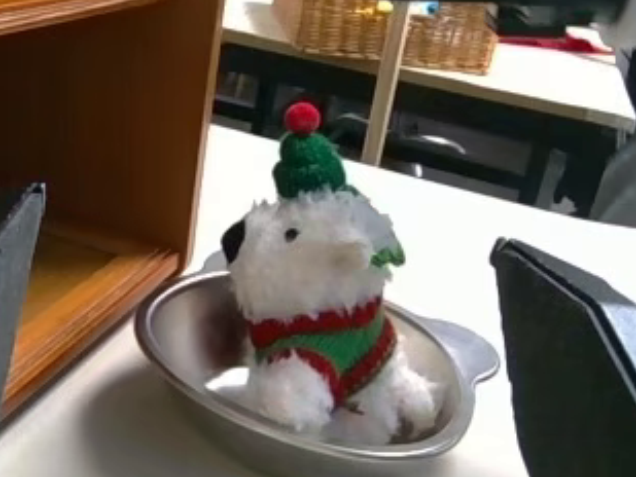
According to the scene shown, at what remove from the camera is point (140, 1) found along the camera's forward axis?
36.1cm

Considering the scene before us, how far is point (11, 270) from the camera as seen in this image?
0.089 meters

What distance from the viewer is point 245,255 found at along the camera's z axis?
338 mm

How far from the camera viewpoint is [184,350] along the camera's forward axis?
1.280 feet

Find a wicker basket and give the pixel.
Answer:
(355, 7)

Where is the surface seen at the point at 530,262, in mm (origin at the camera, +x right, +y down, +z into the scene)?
(26, 3, 106)

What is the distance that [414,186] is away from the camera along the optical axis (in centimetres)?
74.1

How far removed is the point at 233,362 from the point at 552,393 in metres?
0.326

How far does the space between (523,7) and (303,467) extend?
204 millimetres

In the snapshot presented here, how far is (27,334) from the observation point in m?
0.362

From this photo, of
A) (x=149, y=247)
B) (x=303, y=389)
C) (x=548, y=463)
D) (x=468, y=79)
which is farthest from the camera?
(x=468, y=79)

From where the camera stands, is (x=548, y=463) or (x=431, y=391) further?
(x=431, y=391)

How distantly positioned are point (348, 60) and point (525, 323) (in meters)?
1.079

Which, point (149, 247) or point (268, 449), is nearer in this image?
point (268, 449)

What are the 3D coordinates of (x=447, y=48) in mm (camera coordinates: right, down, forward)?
(182, -271, 1158)

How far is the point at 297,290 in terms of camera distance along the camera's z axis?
1.102ft

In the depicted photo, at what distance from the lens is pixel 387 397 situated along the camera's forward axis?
1.198 feet

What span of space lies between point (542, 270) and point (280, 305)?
24.1cm
